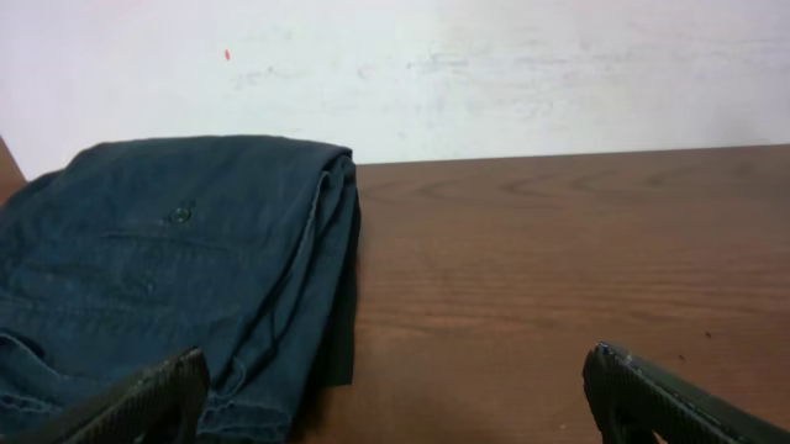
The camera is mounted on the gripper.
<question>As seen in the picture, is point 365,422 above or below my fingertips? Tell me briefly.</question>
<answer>In the picture, point 365,422 is below the fingertips.</answer>
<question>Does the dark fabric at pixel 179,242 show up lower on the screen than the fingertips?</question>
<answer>No.</answer>
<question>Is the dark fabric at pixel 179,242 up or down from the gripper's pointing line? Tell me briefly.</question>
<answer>Shift down.</answer>
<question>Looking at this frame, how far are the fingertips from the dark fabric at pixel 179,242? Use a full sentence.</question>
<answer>Right now, the dark fabric at pixel 179,242 is 22.8 centimeters from the gripper tips.</answer>
